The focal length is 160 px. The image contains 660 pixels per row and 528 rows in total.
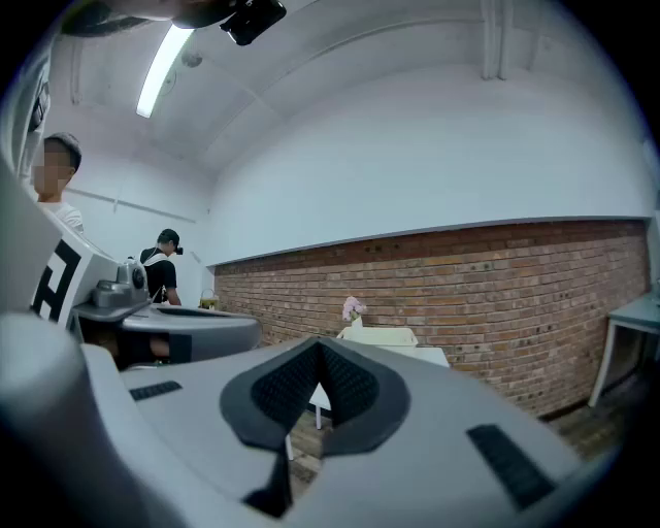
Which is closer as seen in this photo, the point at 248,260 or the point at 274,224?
the point at 274,224

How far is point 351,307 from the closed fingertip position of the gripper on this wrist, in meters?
0.789

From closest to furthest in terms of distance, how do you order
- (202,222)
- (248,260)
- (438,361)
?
(438,361), (248,260), (202,222)

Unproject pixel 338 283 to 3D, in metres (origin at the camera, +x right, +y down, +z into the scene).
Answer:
(0.099, 0.135, 1.084)

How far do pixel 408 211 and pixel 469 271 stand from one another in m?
0.487

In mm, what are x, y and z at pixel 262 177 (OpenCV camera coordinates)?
(-661, -918, 1472)

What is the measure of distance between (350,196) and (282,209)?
0.603m

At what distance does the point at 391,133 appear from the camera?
845 millimetres

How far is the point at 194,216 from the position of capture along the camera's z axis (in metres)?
1.952

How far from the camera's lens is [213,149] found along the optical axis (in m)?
1.716

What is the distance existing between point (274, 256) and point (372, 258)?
90.6 cm

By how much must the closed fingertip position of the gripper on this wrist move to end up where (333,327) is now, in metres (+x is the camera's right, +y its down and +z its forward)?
(0.071, 0.399, 0.953)

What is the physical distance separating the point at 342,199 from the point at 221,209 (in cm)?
187.1

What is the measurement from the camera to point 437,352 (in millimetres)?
660

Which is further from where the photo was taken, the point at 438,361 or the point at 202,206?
the point at 202,206

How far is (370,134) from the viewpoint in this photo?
0.918 metres

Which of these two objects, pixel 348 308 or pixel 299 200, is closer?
pixel 348 308

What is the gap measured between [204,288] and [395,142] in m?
2.808

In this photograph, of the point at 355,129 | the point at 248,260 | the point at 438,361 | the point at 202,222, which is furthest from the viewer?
the point at 202,222

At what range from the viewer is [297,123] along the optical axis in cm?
133.4

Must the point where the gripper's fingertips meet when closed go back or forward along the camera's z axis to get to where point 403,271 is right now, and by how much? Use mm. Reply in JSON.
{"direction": "forward", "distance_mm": 771}

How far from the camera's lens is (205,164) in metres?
1.973

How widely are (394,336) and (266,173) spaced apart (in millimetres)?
1796

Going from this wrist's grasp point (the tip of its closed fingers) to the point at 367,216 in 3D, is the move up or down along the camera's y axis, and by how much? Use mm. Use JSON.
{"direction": "up", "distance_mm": 339}

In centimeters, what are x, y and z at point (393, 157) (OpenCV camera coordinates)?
(43.9, -68.1, 83.2)

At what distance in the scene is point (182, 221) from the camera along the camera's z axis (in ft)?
5.883

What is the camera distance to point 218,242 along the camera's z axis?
1825 mm
